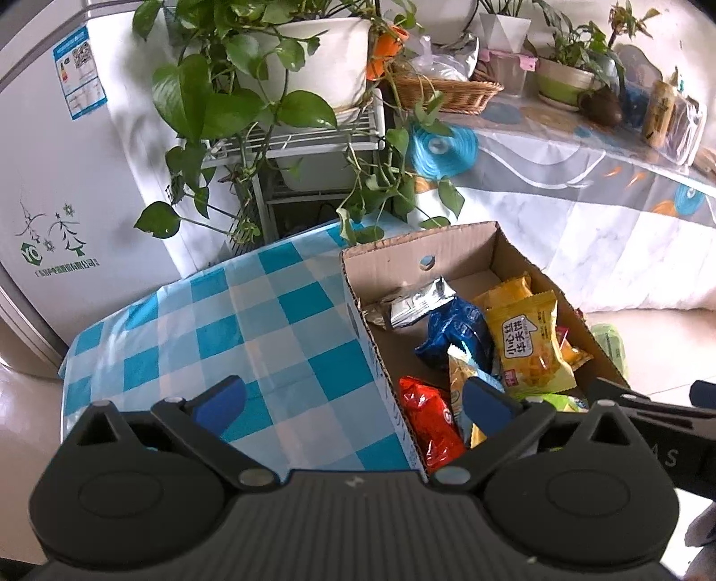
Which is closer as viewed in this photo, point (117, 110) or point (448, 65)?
point (117, 110)

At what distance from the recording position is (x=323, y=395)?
0.304 meters

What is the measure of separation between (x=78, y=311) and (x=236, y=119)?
1.796 feet

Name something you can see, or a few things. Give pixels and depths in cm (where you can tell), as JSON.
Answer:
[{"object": "blue-checked tablecloth", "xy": [251, 322], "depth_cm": 38.1}, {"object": "plant rack", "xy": [286, 138], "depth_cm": 37.9}, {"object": "fridge", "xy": [54, 179]}, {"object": "cardboard box", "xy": [394, 255], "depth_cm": 33.3}]

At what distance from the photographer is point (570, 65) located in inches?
17.99

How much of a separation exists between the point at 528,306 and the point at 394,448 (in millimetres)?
163

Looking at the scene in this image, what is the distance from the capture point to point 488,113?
1.514 feet

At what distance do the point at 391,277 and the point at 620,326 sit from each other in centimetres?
71.1

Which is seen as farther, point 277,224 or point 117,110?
point 277,224

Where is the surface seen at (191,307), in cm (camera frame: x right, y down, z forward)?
(-21.8, 1.0, 41.2)

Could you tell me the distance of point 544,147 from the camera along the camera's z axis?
0.403m

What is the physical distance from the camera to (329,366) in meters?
0.327

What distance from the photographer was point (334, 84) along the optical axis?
33.8 cm

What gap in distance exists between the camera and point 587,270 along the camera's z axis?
22.55 inches

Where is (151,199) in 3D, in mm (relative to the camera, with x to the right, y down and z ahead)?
(-262, -130, 360)

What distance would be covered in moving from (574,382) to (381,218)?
15.12 inches

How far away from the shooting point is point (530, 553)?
0.036 metres

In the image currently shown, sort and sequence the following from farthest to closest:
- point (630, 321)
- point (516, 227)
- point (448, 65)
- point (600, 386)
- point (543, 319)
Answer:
point (630, 321) → point (516, 227) → point (448, 65) → point (543, 319) → point (600, 386)
